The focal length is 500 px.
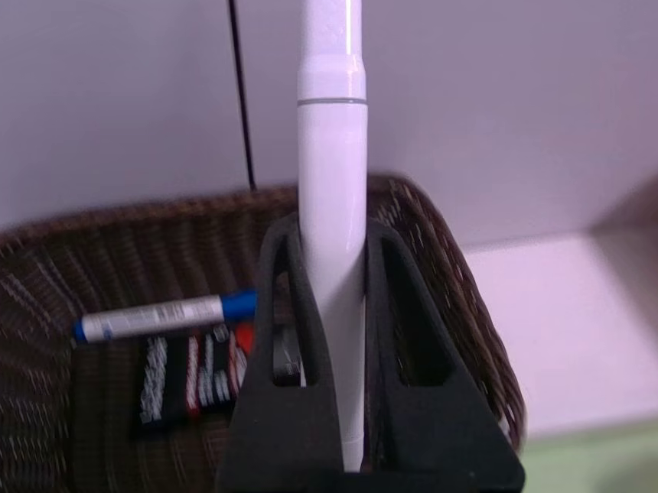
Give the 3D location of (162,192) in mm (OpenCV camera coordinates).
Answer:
(-109, -35, 315)

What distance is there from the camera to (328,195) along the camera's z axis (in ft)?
0.362

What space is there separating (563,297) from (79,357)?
15.03 inches

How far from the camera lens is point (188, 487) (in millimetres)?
306

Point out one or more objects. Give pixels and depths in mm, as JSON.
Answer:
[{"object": "white marker", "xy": [331, 202], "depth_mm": 110}, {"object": "blue-capped marker", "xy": [163, 316], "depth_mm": 355}, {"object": "black squeeze tube", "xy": [189, 378], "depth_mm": 317}]

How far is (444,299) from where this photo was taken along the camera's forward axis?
301mm

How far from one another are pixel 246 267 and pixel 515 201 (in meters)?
0.217

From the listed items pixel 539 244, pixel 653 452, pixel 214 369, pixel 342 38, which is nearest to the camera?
pixel 342 38

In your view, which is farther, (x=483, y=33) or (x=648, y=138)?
(x=648, y=138)

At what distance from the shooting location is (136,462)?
1.014 feet

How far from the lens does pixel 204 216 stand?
31.9 cm

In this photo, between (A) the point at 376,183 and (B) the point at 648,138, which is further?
(B) the point at 648,138

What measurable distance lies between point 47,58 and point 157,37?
56 millimetres

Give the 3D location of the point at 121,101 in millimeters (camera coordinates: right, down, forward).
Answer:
(-113, -79, 260)

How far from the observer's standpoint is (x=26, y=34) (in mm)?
222

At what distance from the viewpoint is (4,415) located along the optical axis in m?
0.269

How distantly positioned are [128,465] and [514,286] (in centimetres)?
32.2

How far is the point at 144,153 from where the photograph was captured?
289mm
